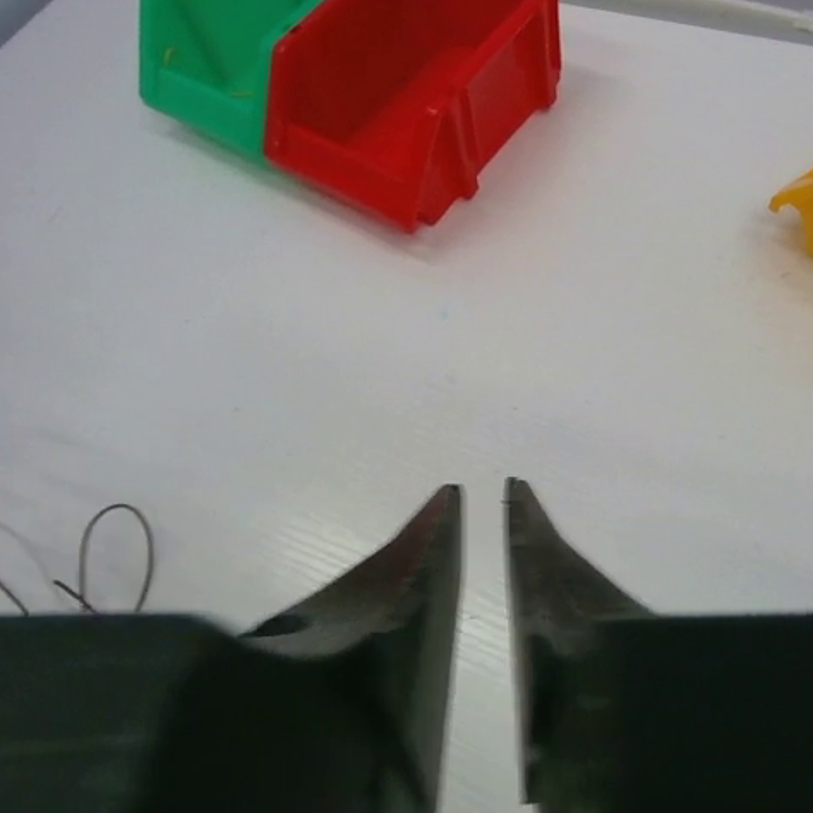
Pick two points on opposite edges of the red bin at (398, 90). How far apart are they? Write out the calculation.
Actual span ≈ 16.4 cm
Edges: (268, 113), (532, 113)
Span in the image = 532 - 268 = 264 px
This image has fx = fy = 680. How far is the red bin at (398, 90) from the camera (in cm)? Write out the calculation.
Depth = focal length · actual span / span in the image = 680 · 16.4 / 264 = 42.2 cm
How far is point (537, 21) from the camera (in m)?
0.39
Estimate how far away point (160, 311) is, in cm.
40.6
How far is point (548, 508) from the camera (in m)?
0.32
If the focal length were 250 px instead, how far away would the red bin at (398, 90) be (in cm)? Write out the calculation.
Depth = focal length · actual span / span in the image = 250 · 16.4 / 264 = 15.5 cm
